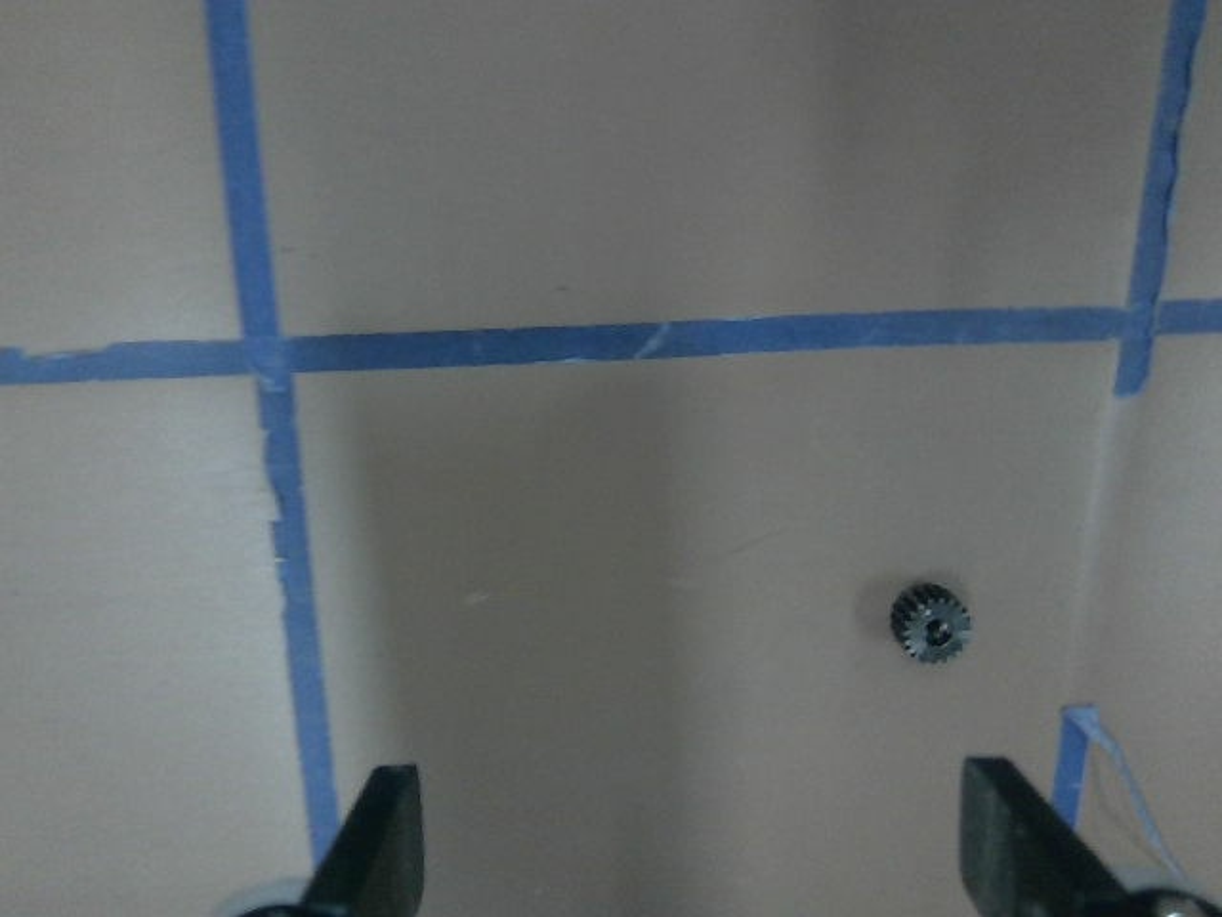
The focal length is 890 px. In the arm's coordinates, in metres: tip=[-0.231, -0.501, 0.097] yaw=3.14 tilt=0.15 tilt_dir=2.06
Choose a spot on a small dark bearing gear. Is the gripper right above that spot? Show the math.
Small dark bearing gear: pixel (930, 625)
Going straight down, the gripper lands at: (634, 571)
Offset right in the image ≈ 0.090 m
Offset up in the image ≈ -0.021 m
Image right, in the arm's axes = (cos(yaw), sin(yaw)) = (cos(3.14), sin(3.14)) = (-1.000, 0.002)
Image up, in the arm's axes = (-sin(yaw), cos(yaw)) = (-0.002, -1.000)
Move = offset right × image right + offset up × image up = 0.090 × (-1.000, 0.002) + (-0.021) × (-0.002, -1.000) = (-0.090, 0.021) m
Target = tip + move = (-0.231, -0.501) + (-0.090, 0.021) = (-0.321, -0.480) m
Length of the move = √((-0.090)² + 0.021²) = 0.092 m
Lined up (within 0.02 m)? 0.092 ≥ 0.02, so no
